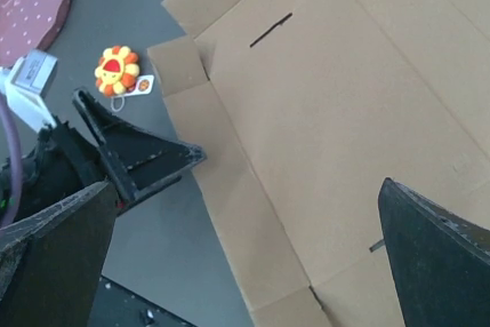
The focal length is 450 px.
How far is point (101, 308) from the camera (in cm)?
48.2
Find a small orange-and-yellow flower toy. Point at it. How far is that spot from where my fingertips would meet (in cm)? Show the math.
Where the fingertips would meet: at (246, 190), depth: about 14.9 cm
Small orange-and-yellow flower toy: at (117, 71), depth: about 57.5 cm
Forward = object depth - fingertip depth = 57.5 - 14.9 = 42.6 cm
Right of the fingertips: about -17.8 cm
Down from the fingertips: about -9.5 cm
Total distance = sqrt(forward^2 + right^2 + down^2) = sqrt(42.6^2 + (-17.8)^2 + (-9.5)^2) = 47.1 cm
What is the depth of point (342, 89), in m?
0.436
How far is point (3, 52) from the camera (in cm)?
74.1
